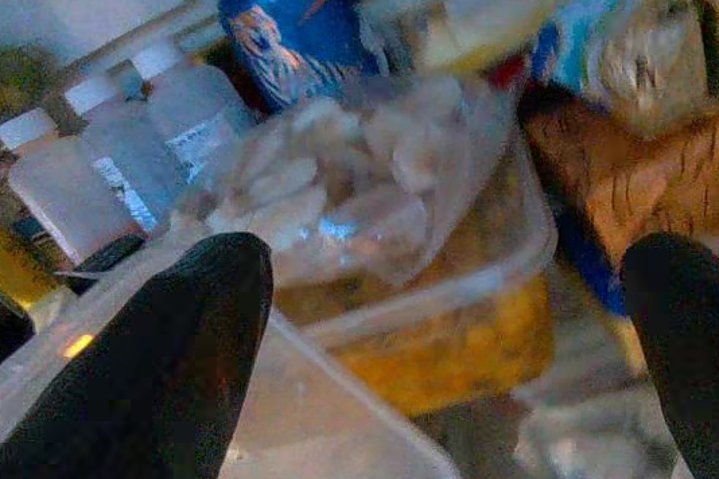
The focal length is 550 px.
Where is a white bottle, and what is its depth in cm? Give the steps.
Position in the image: (131, 156)
Edge pixels: (94, 169), (157, 132)
Apparent span = √((157 − 94)² + (169 − 132)²) = 73 px
Real span ≈ 3.6 cm
Depth = focal length × real span / apparent span = 550 × 3.6 / 73 = 27.1 cm
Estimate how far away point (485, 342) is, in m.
0.171
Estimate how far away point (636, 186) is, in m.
0.159
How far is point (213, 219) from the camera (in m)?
0.180
